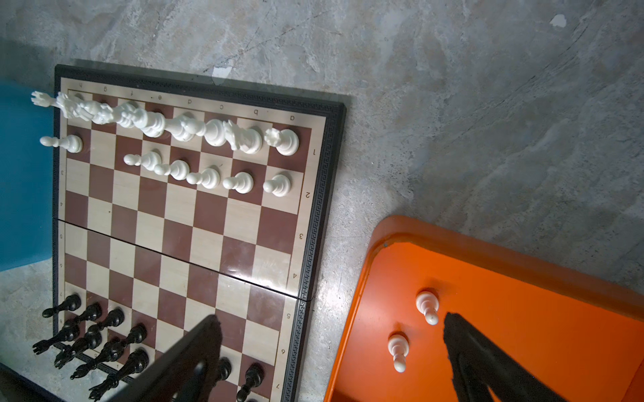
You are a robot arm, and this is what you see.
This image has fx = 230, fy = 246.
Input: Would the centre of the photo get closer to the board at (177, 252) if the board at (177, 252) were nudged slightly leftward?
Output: no
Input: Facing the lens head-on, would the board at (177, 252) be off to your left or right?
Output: right
